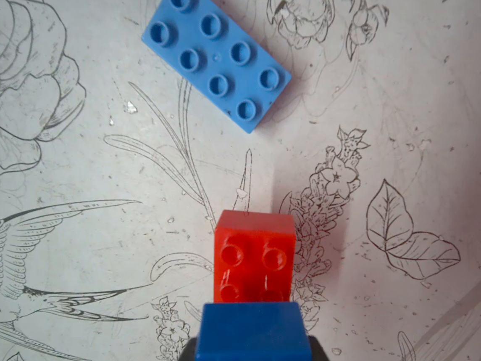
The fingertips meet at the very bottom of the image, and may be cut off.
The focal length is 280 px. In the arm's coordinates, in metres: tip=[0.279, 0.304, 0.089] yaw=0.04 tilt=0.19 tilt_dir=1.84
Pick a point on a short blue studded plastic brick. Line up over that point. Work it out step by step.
Short blue studded plastic brick: at (193, 35)
Where the gripper would land: (253, 355)
Offset right in the picture: about -0.031 m
Offset up in the picture: about 0.102 m
Picture right, in the arm's axes = (cos(yaw), sin(yaw)) = (cos(0.04), sin(0.04)) = (0.999, 0.040)
Picture up, in the arm's axes = (-sin(yaw), cos(yaw)) = (-0.040, 0.999)
Move = offset right * picture right + offset up * picture up = -0.031 * (0.999, 0.040) + 0.102 * (-0.040, 0.999) = (-0.035, 0.101) m
Goal = tip + move = (0.279, 0.304) + (-0.035, 0.101) = (0.244, 0.405) m
Length of the move = sqrt((-0.035)^2 + 0.101^2) = 0.107 m
Lined up before moving (within 0.02 m)? 0.107 >= 0.02, so no
